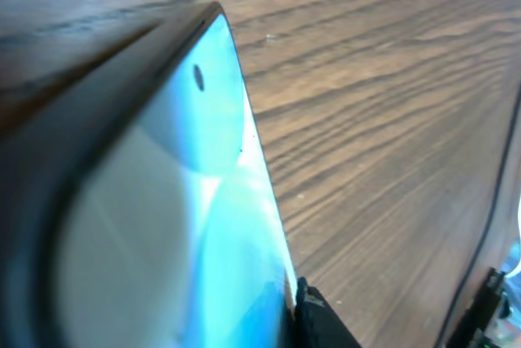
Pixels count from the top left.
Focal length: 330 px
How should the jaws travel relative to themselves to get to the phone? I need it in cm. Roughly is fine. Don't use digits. Left by three centimetres; up by three centimetres; back by two centimetres.
